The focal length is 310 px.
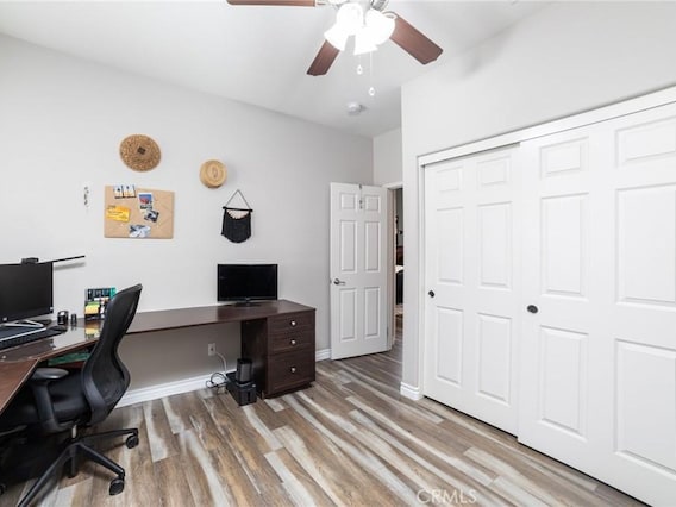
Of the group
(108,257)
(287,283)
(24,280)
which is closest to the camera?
(24,280)

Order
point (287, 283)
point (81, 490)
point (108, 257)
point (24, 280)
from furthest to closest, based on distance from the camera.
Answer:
point (287, 283) → point (108, 257) → point (24, 280) → point (81, 490)

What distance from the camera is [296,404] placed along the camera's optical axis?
8.63 feet

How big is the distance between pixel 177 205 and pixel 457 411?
9.72 feet

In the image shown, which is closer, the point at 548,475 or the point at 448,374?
the point at 548,475

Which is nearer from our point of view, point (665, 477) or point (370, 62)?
point (665, 477)

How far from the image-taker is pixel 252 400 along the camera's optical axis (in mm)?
2629

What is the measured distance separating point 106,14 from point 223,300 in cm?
226

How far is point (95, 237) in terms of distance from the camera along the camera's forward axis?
7.96 feet

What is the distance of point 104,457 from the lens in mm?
1706

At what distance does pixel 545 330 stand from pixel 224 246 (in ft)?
8.84

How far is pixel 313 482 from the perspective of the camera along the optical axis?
5.76 ft

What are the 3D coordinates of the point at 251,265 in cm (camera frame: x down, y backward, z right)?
(12, -304, -85)

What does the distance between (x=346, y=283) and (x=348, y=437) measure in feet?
5.93

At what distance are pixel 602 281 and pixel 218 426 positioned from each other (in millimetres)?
2659

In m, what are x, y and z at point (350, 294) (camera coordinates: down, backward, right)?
(0.49, -3.78, 0.14)

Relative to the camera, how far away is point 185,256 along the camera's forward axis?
2828 millimetres

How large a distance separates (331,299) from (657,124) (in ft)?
9.49

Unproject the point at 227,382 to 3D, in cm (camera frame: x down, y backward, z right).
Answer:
(120, -287, -103)

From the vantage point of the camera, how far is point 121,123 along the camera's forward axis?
2.54 meters

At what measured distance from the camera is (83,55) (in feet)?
7.70

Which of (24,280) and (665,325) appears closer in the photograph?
(665,325)

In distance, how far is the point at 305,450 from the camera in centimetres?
203
